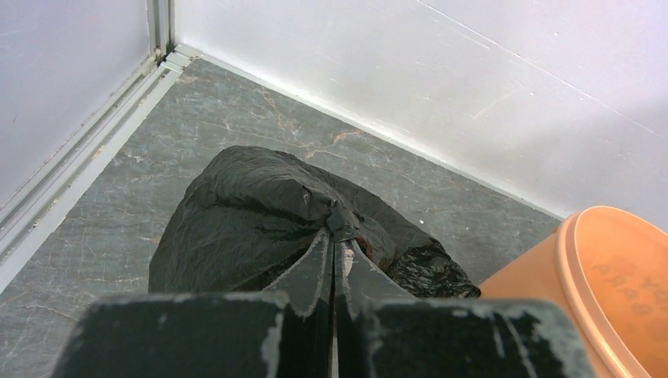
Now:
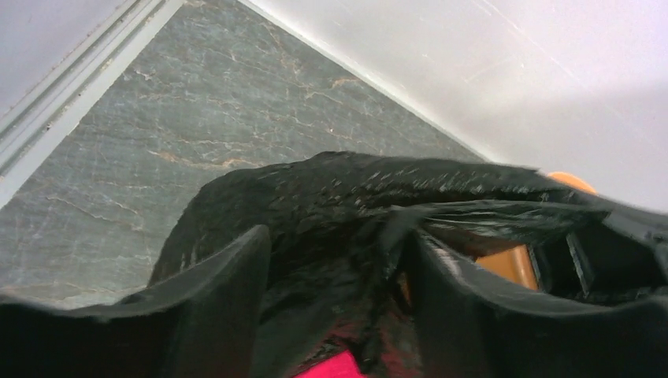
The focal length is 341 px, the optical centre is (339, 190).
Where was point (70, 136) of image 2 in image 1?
[55, 233]
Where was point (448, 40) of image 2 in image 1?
[448, 80]
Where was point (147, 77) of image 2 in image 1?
[139, 159]
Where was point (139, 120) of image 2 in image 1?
[130, 206]
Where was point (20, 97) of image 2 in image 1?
[8, 197]
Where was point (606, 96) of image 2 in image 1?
[632, 113]
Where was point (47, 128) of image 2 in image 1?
[34, 227]
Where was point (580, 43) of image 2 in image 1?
[591, 63]
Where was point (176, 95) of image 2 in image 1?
[169, 174]
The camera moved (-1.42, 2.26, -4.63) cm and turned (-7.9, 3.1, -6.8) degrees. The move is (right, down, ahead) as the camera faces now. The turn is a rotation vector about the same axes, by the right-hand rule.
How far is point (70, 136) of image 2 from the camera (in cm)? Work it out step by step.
In image 1: (55, 233)
Lens distortion: small
Without the rotation = (55, 233) rotated by (7.9, -3.1, 6.8) degrees = (22, 150)
Disparity in x = 22 - 70 = -48 px
Pixels from centre = 22 - 339 = -317 px
Depth = (focal length * move right - pixels from centre * move ahead) / disparity = (341 * (-1.42) - (-317) * (-4.63)) / (-48) = (-484.22 - 1467.71) / (-48) = -1951.93 / (-48) = 40.7 cm
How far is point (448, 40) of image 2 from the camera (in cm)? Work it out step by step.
In image 1: (448, 80)
Lens distortion: small
Without the rotation = (448, 80) rotated by (7.9, -3.1, 6.8) degrees = (449, 41)
Disparity in x = 449 - 448 = 1 px, too small to triangulate
Depth by eye ~ 59.6 cm
